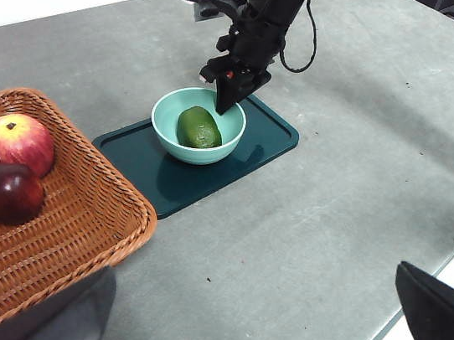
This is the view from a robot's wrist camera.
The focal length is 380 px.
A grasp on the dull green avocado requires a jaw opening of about 0.053m.
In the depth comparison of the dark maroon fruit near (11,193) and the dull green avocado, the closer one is the dark maroon fruit.
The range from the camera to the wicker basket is 0.427m.
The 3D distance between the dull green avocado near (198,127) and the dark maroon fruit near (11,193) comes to 0.223m.
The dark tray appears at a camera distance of 0.504m.
